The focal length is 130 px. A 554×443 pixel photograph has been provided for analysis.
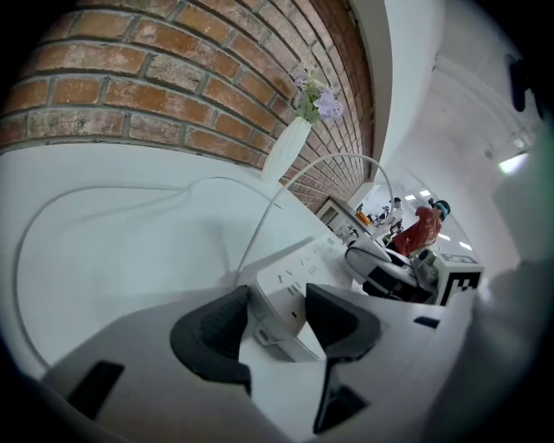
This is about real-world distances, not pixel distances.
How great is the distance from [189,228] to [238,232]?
0.209ft

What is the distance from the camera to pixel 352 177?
1.435 metres

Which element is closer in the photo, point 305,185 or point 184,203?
point 184,203

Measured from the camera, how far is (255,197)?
28.0 centimetres

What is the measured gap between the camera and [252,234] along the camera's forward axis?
189 mm

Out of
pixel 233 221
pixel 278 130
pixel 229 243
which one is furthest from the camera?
pixel 278 130

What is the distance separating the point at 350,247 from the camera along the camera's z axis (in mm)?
171

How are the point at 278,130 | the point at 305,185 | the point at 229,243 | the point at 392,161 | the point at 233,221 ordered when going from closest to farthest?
the point at 229,243, the point at 233,221, the point at 278,130, the point at 305,185, the point at 392,161

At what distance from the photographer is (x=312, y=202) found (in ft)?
3.602

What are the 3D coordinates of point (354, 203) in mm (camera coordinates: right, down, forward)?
(1606, -381, 2481)

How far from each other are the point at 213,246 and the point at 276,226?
126 mm

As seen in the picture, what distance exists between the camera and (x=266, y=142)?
0.389 metres

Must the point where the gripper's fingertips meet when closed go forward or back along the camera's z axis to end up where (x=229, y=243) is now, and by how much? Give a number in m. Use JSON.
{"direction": "forward", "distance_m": 0.043}

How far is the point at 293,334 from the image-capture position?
74 millimetres

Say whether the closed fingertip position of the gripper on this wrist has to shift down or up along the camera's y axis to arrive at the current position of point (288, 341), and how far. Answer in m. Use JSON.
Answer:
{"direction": "down", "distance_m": 0.033}

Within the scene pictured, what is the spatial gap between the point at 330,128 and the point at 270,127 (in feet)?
1.175

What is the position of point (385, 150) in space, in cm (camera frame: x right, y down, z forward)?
(109.8, -73.1, 100.3)

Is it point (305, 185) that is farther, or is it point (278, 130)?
point (305, 185)

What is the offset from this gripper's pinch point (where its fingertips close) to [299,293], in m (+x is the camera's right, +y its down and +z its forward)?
(0.011, 0.007, -0.008)

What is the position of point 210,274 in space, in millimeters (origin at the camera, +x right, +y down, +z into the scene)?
(-63, 50, 112)

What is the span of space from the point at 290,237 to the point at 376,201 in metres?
4.387

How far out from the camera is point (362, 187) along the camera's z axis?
7.687 ft

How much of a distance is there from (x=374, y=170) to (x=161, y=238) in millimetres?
2290

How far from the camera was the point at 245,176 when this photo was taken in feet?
1.107

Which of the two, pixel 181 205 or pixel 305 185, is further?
pixel 305 185

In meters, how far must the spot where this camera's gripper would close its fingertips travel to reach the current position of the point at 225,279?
0.059

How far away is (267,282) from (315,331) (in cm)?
5.2
